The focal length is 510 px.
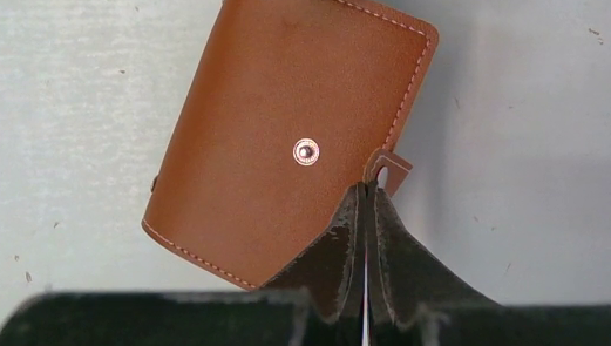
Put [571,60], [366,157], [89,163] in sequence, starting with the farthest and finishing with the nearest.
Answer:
[89,163] → [571,60] → [366,157]

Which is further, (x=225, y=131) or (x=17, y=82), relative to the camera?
(x=17, y=82)

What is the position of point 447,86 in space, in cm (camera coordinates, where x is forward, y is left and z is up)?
(19.2, -5.6, 3.4)

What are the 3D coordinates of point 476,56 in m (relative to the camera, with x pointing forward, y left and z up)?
(0.188, -0.067, 0.045)

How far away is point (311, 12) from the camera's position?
0.158 m

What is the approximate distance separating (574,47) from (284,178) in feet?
0.409

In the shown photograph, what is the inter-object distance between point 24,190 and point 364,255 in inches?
6.53

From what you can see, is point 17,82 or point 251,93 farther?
point 17,82

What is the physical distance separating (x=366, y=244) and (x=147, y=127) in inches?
5.06

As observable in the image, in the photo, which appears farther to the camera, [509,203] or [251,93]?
[509,203]

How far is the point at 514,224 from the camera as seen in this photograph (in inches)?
7.99

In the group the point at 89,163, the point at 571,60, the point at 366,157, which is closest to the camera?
the point at 366,157

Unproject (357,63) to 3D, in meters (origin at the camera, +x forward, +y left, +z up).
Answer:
(0.156, -0.016, 0.034)

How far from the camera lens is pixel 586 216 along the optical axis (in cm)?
20.0

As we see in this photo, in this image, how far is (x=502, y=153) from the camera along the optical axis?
19.6 cm

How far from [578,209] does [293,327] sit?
0.202m

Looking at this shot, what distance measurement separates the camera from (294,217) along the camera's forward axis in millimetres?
168

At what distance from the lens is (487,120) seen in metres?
0.194

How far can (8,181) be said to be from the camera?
0.691ft

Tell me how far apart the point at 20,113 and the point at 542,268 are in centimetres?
21.7

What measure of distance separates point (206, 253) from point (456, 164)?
0.100 m

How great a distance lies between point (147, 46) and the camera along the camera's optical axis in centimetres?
19.5

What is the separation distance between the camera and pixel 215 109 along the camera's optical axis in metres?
0.170
